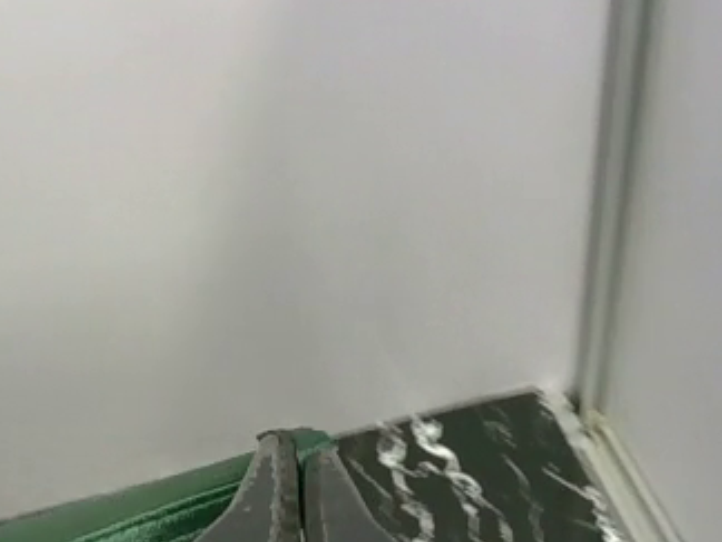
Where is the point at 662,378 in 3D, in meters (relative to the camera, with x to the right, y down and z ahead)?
(0.243, 0.087, 0.713)

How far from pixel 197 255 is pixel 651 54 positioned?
0.354 m

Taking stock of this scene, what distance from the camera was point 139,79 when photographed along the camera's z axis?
57.5 cm

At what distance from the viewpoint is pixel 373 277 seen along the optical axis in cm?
72.9

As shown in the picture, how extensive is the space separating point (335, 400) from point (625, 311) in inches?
10.54

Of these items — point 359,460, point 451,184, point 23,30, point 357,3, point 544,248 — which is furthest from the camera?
point 359,460

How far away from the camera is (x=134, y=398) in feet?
2.455

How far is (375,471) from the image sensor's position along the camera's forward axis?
799mm

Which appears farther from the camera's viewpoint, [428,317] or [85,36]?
[428,317]

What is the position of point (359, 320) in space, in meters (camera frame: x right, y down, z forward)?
(-0.002, 0.043, 0.754)

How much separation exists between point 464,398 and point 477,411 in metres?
0.019

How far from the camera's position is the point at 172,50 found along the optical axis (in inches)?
22.42

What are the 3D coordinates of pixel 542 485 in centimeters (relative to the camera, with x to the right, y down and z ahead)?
(16.1, 19.0, 77.0)

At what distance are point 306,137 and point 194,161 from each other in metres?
0.081

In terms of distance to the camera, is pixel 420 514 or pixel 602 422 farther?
pixel 602 422

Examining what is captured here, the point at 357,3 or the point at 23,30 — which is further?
the point at 357,3

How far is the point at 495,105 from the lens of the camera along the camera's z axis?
0.652 metres

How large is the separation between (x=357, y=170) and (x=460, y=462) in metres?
0.301

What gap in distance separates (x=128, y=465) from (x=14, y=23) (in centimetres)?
42.3

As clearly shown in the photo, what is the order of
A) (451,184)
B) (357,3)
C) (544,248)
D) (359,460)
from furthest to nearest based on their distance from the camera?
(359,460), (544,248), (451,184), (357,3)

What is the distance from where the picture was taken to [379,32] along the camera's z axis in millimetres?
597

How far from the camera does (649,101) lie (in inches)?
24.93

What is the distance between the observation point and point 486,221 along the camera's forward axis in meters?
0.719
